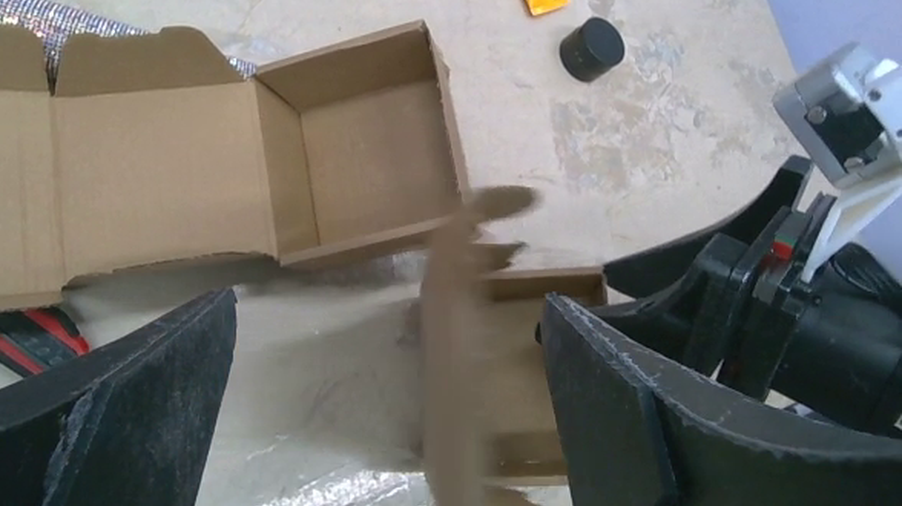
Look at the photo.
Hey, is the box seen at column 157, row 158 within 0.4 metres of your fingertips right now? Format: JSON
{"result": true}

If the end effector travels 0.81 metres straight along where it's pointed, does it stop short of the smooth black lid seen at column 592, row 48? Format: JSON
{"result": false}

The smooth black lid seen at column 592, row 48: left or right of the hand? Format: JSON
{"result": "right"}

